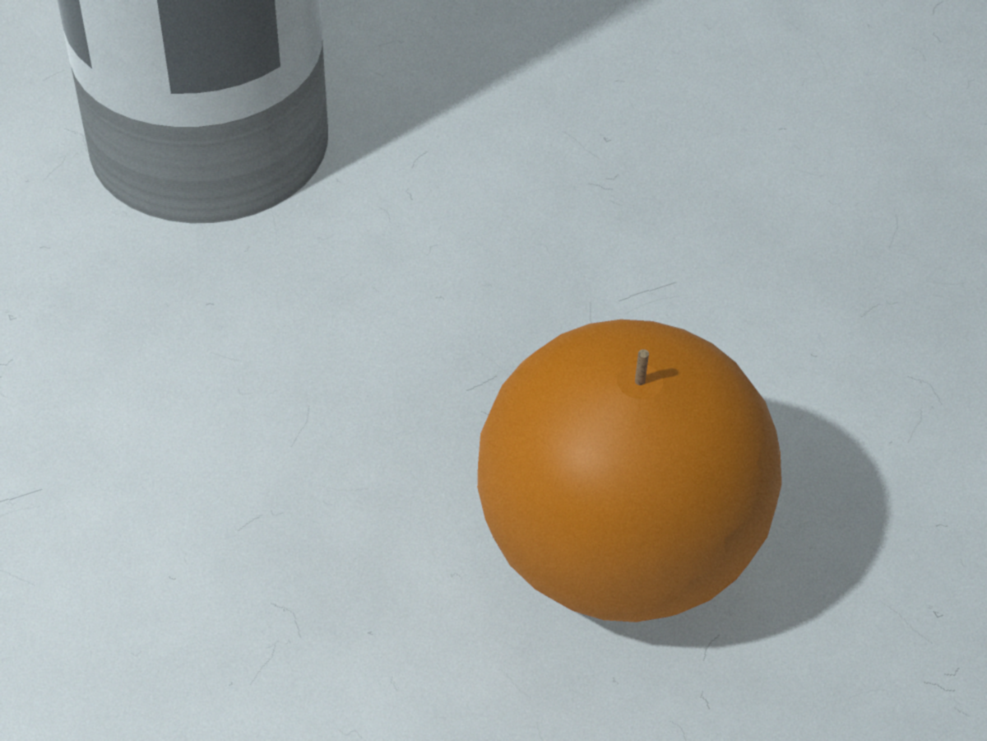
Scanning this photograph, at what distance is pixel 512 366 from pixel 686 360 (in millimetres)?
96

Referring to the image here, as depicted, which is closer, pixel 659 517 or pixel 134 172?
pixel 659 517

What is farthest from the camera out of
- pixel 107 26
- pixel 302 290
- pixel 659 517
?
pixel 302 290

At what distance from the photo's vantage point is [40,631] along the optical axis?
471mm

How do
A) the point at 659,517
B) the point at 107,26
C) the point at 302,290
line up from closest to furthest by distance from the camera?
the point at 659,517, the point at 107,26, the point at 302,290

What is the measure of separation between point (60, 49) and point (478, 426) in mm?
210

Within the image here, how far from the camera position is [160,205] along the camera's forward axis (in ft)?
1.839

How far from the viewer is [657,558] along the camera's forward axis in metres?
0.432

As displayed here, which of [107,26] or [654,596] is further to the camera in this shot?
[107,26]

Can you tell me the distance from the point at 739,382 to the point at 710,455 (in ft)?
0.084

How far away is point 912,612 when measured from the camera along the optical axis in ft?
1.578

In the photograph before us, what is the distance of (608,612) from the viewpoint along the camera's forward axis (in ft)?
1.472

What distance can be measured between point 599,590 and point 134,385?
0.523ft

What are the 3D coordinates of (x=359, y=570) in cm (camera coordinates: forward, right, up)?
(48.5, -3.5, -5.3)

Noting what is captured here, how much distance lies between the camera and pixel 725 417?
438 mm

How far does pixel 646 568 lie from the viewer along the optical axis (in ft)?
1.422

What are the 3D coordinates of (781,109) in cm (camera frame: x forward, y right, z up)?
(60.3, 9.4, 8.5)

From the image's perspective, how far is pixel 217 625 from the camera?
0.474 meters

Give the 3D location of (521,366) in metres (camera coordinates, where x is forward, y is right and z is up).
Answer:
(0.460, 0.007, 0.001)

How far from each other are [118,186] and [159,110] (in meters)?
0.043

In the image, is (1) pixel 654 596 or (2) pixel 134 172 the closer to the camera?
(1) pixel 654 596

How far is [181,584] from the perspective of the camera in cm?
48.1

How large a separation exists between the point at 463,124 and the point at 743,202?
0.307ft
